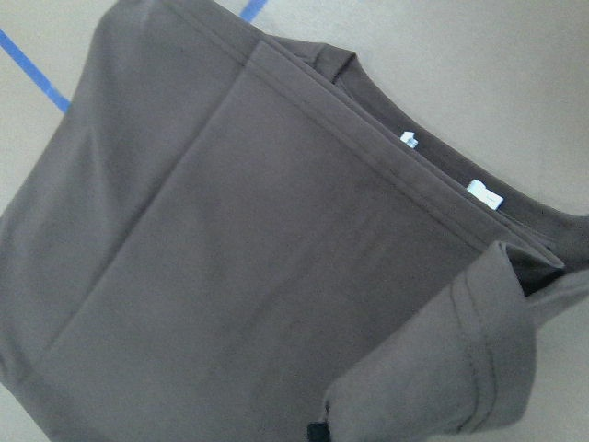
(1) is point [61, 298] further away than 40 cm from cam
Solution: No.
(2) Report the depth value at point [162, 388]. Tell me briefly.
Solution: Maybe 30.8 cm.
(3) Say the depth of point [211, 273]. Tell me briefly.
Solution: It's about 29.7 cm away.
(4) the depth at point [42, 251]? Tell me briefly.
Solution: I'd estimate 33.4 cm.
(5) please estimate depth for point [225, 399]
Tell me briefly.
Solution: Its depth is about 29.5 cm.
